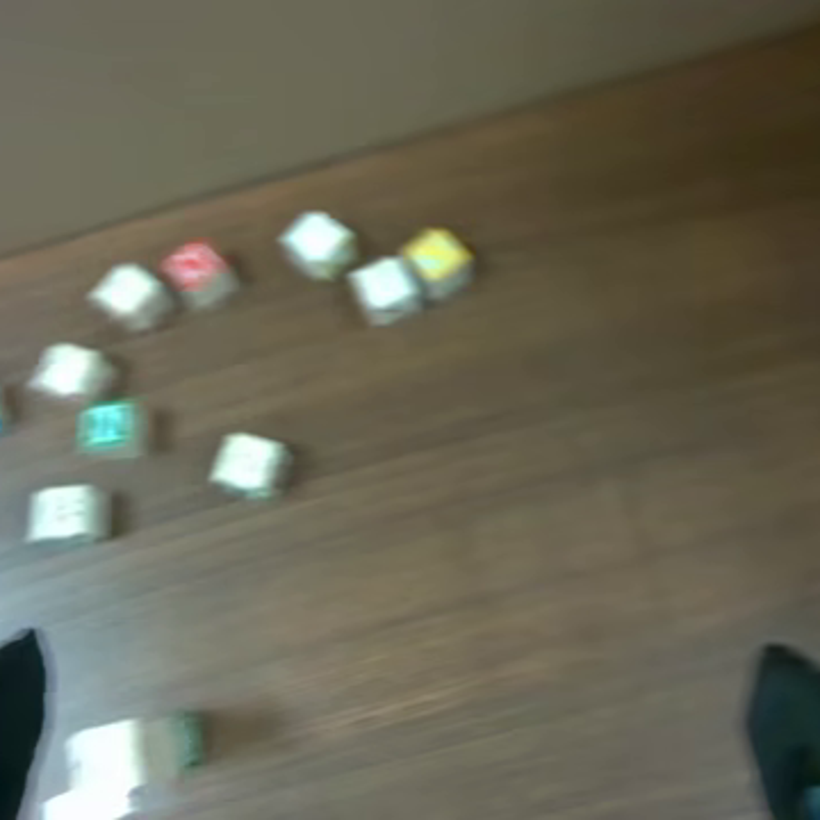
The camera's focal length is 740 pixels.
- When the red-faced cube at pixel (199, 272) is moved to the yellow-faced cube at pixel (436, 251), does it go right or left in the photo?
Options: right | left
- right
- is the pale wooden cube at pixel (320, 242) too far away for the fingertips if they can only reach 10 inches?
Options: No | Yes
- Yes
